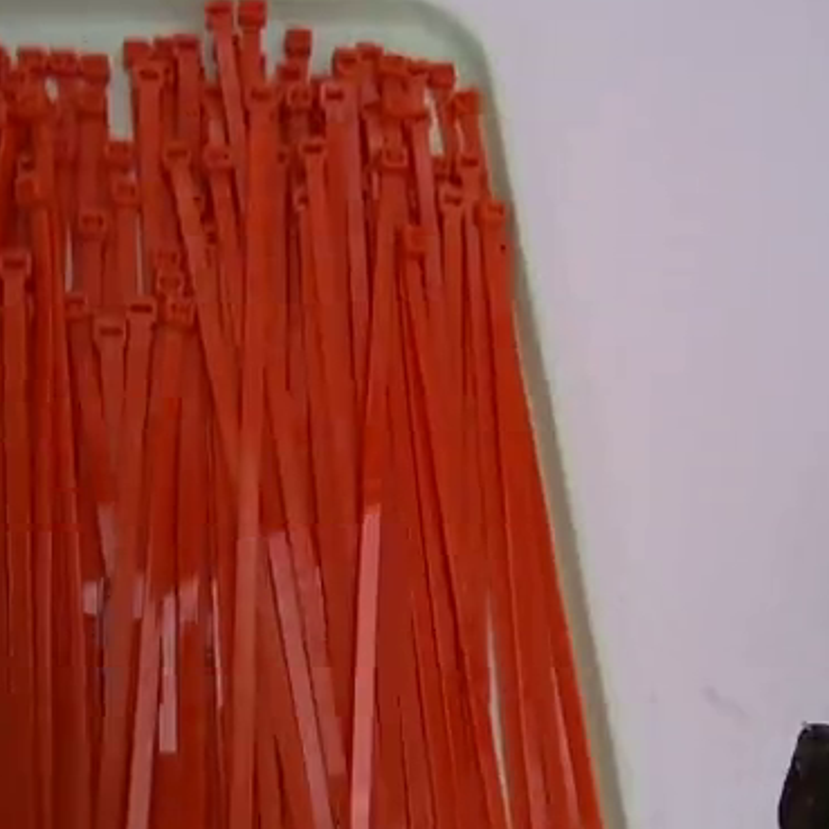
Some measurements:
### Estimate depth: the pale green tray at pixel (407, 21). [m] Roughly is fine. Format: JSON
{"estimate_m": 0.31}

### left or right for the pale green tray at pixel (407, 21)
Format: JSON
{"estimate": "right"}

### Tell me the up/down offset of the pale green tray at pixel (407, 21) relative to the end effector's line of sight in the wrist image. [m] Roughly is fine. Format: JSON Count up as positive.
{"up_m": 0.08}

